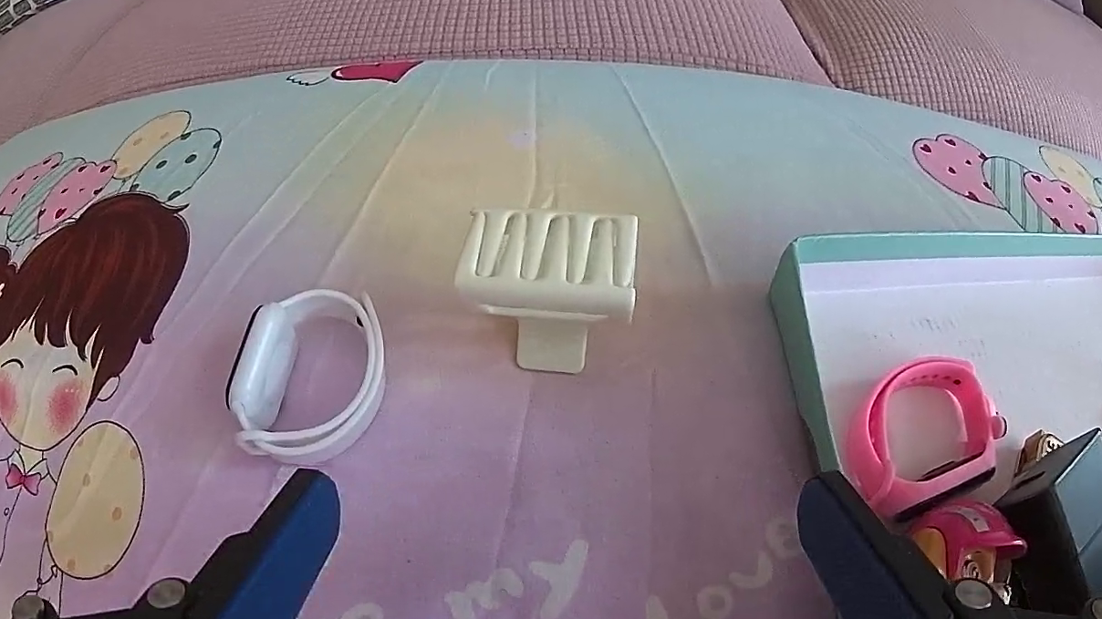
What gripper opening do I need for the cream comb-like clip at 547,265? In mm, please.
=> 49 mm.
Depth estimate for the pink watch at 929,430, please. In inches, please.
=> 6.4 in.
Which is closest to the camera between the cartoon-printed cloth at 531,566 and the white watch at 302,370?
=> The cartoon-printed cloth.
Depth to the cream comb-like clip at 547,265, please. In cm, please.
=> 15.3 cm.
